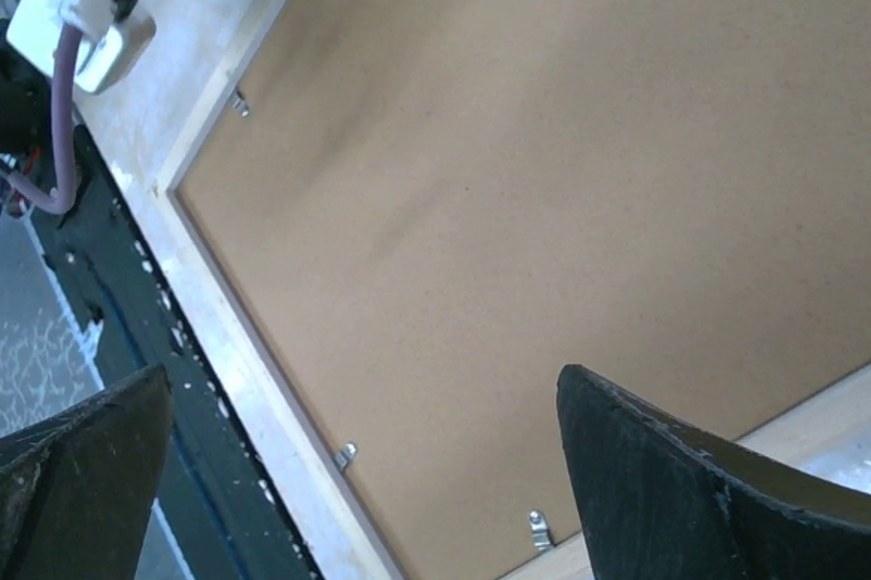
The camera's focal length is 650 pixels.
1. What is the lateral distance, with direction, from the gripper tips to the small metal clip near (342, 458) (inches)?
left by 0.7 in
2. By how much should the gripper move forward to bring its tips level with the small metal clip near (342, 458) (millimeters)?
81 mm
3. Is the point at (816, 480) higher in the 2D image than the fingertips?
no
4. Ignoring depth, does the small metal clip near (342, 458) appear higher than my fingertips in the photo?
no
